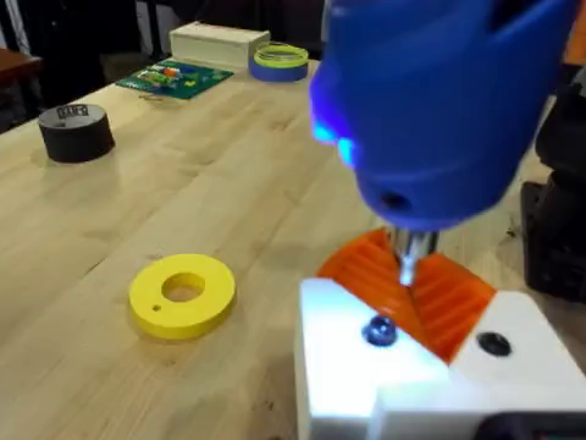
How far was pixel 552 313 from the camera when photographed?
1.311ft

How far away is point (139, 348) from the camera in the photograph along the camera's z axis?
1.130ft

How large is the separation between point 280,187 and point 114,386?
1.005ft

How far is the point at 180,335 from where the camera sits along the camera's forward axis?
1.150ft

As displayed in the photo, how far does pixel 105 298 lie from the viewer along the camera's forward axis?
387 millimetres

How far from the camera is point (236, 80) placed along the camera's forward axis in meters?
0.88

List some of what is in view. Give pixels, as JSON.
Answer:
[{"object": "screw", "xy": [381, 331]}, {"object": "white holder", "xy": [431, 380]}]

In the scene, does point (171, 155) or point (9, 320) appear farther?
point (171, 155)

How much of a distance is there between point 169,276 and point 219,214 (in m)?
0.12

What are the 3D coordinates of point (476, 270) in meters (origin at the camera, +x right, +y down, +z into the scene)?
(0.180, 0.050, 0.442)

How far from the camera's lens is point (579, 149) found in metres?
0.38

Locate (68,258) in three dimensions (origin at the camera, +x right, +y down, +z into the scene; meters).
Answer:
(-0.219, 0.037, 0.427)

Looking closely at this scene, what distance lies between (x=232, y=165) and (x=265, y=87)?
1.030 feet

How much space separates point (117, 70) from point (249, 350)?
1990mm

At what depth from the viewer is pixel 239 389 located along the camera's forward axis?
32.0 cm

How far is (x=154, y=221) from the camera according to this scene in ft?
1.58

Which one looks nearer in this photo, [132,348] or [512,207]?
[132,348]

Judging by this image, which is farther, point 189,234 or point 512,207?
point 512,207
